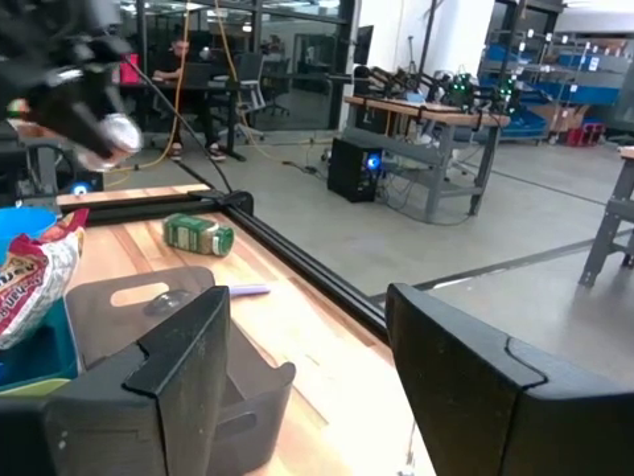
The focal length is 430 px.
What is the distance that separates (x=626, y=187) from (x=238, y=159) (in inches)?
133.06

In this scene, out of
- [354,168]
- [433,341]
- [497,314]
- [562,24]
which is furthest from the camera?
[562,24]

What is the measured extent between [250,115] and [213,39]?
0.982 metres

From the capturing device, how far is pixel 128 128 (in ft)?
1.316

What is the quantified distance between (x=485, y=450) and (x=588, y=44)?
6.892m

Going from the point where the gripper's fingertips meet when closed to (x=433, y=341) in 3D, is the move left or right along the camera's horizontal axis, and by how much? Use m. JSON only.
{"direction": "right", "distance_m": 0.022}

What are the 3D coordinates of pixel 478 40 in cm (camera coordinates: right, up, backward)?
(170.3, 209.4, -472.2)

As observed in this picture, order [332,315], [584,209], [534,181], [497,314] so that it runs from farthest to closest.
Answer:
[534,181] > [584,209] > [497,314] > [332,315]

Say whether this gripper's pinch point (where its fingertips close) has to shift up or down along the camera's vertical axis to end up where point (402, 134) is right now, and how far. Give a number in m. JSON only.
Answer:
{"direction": "up", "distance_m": 0.864}

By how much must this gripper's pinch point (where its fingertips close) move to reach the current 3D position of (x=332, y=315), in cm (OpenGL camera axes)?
(1.7, -7.7, -42.8)

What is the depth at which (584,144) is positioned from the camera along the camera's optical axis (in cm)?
623.2

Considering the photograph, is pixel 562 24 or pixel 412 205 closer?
pixel 412 205

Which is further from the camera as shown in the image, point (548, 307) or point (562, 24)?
point (562, 24)

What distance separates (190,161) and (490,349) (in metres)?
4.397

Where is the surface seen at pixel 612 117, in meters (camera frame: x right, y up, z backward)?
(3.767, 1.550, -5.862)

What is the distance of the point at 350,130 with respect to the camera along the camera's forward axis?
3.706 meters

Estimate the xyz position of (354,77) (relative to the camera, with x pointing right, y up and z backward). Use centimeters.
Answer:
(29.8, 130.3, -354.0)

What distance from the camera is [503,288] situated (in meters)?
2.561

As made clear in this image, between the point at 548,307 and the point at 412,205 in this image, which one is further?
the point at 412,205

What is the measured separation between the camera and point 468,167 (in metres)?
3.945

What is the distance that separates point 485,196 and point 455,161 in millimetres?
652

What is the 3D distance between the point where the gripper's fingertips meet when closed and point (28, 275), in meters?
0.287

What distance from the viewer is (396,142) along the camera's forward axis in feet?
11.232

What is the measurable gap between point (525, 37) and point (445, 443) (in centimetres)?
661.0

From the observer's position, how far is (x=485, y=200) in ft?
13.417

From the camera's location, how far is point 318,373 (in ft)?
1.433

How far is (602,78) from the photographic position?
18.756 ft
